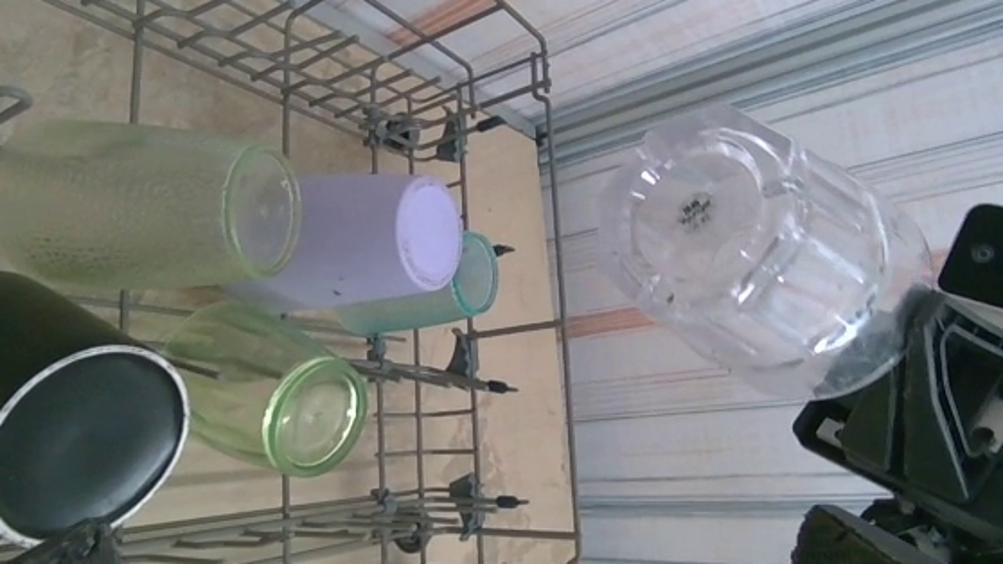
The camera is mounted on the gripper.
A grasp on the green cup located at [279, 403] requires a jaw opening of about 2.9 in.
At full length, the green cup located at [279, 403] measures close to 4.5 in.
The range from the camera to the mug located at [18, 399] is 9.0 in.
